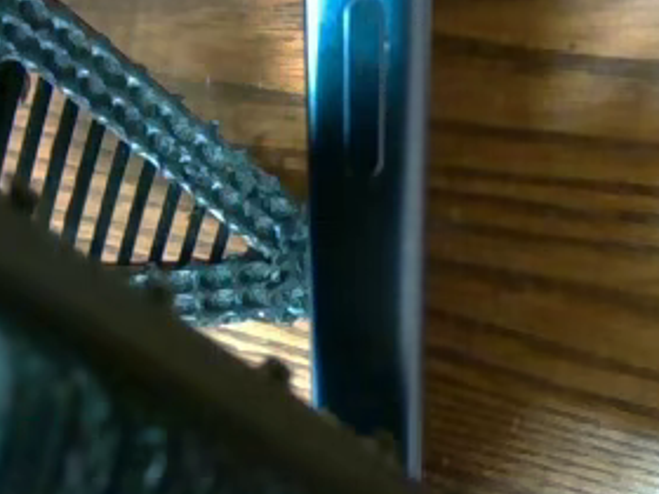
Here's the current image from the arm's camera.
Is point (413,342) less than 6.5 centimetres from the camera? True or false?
false
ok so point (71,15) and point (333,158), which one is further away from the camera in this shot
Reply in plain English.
The farther one is point (71,15).
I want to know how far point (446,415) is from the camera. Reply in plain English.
12.4 centimetres, roughly.
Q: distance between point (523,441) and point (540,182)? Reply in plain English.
Estimated: 4.0 centimetres.
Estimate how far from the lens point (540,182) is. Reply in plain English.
Somewhere near 10.8 centimetres.
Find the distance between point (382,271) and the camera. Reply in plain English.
Close to 9.9 centimetres.
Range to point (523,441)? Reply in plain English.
That's 11.6 centimetres.
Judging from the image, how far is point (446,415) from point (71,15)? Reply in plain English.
Looks like 8.6 centimetres.
